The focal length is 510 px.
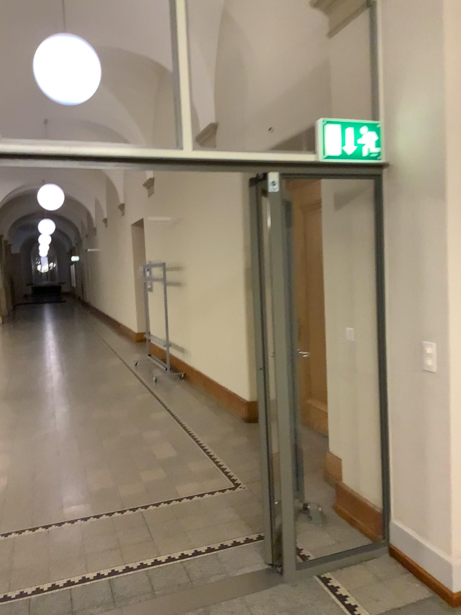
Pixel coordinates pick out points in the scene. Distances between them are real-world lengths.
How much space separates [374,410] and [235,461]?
5.64 feet

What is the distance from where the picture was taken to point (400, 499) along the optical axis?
276cm

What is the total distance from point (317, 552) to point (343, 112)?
251 centimetres

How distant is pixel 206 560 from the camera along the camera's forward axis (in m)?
2.88

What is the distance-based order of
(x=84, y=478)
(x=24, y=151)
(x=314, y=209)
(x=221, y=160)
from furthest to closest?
(x=84, y=478) → (x=314, y=209) → (x=221, y=160) → (x=24, y=151)

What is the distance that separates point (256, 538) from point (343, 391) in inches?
40.5

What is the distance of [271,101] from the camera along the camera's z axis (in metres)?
4.32

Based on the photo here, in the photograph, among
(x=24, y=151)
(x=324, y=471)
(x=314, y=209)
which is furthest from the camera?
(x=314, y=209)

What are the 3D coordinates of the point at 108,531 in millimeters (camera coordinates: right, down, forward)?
(-771, 1460, 3230)

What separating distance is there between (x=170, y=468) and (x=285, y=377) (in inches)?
79.0

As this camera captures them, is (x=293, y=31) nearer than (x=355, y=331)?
No

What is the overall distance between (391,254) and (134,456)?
2.91 metres

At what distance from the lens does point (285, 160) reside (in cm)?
250

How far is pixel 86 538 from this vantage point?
3.15 m

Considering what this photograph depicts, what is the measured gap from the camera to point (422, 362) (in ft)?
8.20

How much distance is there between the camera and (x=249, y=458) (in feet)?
14.1

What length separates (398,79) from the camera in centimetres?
253

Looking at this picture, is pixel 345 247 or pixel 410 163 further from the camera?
pixel 345 247

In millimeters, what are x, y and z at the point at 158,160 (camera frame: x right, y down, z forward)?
(-328, -646, 2354)

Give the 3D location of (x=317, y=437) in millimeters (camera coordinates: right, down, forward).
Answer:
(475, 742, 2768)

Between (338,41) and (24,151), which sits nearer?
(24,151)

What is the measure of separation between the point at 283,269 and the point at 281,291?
11 cm

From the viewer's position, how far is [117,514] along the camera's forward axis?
344 centimetres
